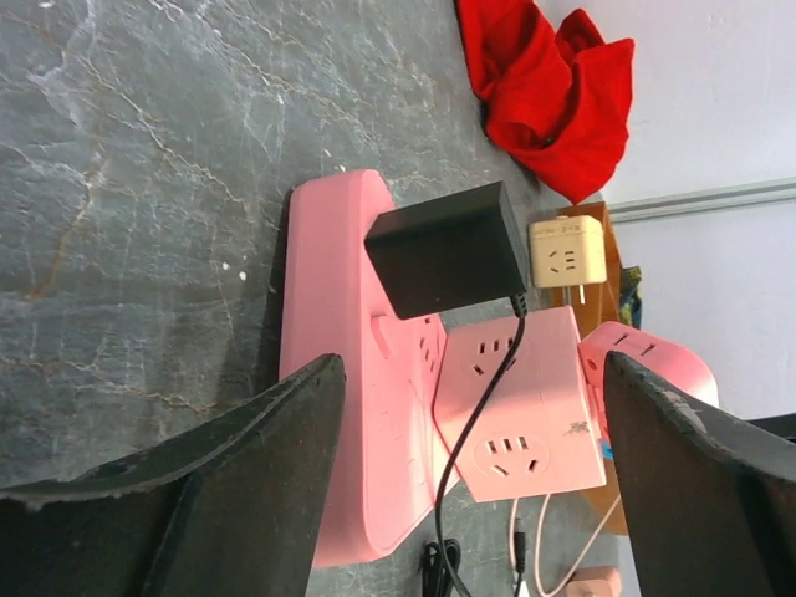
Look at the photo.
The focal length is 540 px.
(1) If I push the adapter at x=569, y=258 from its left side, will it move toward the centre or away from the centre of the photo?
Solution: away from the centre
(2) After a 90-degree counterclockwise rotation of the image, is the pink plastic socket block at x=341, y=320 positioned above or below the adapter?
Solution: below
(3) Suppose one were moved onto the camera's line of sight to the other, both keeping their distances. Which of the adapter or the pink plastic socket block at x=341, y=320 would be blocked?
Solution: the adapter
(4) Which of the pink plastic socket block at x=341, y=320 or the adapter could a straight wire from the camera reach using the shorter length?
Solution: the pink plastic socket block
